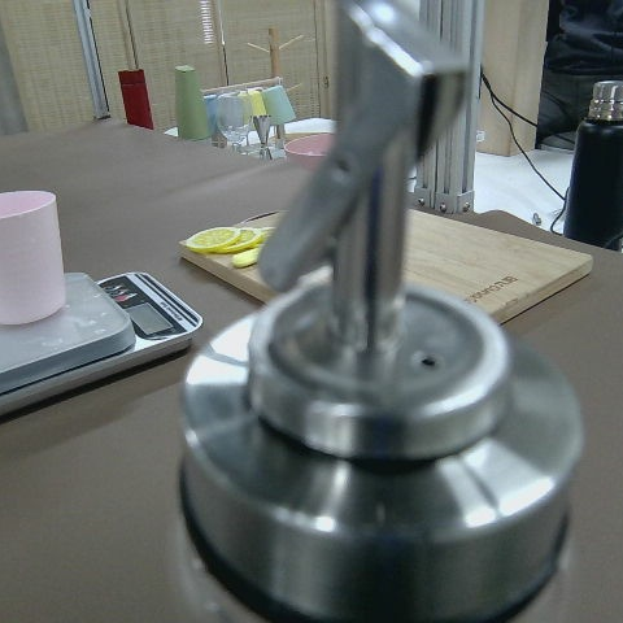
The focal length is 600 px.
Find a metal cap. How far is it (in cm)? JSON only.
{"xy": [614, 103], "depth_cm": 68.9}
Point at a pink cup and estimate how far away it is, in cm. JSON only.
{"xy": [5, 240], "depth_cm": 40.1}
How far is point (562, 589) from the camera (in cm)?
25.9
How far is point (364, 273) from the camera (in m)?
0.132
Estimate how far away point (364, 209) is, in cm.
12.5
